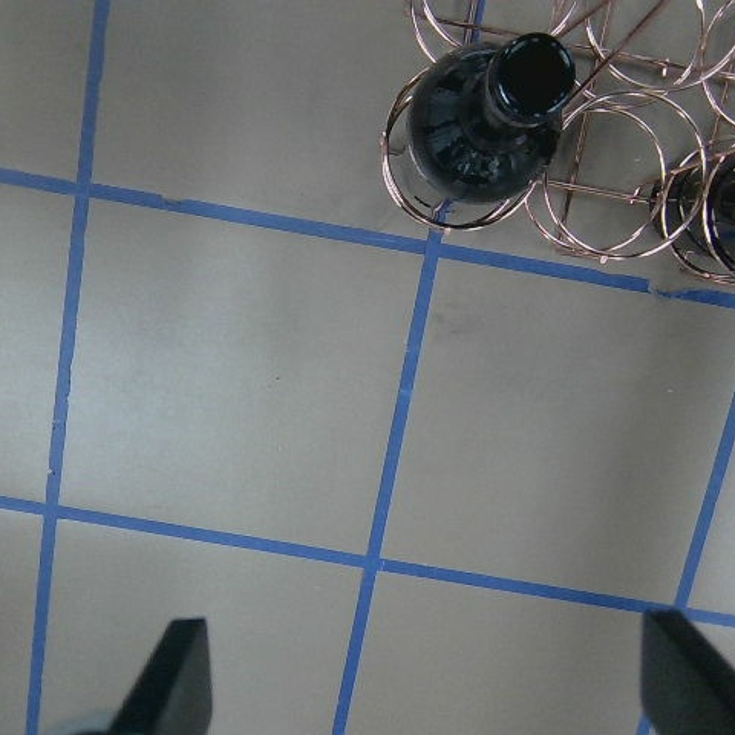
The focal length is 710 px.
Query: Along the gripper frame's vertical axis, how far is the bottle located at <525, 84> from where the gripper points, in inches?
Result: The gripper's vertical error to the bottle located at <525, 84>, expressed in its own frame, is 5.7 in up.
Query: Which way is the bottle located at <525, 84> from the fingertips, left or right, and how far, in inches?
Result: The TCP must translate sideways to align with the bottle located at <525, 84>, by 1.5 in right.
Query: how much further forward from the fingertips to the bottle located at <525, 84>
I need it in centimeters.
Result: The fingertips would draw level with the bottle located at <525, 84> after a forward move of 8.3 cm.
